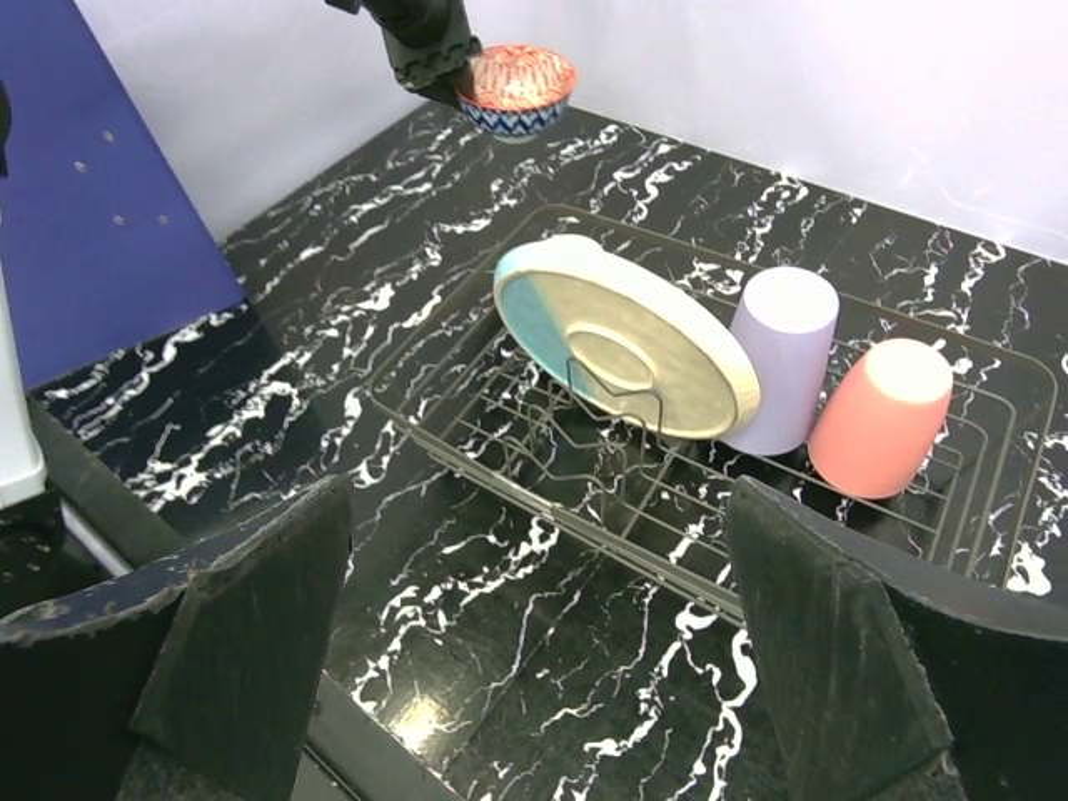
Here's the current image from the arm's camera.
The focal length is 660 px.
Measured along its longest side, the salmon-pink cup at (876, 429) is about 12.2 centimeters.
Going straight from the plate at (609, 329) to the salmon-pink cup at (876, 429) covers 18.6 centimeters.
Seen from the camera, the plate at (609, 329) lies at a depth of 43.2 centimeters.
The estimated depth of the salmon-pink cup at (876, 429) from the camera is 42.4 centimeters.
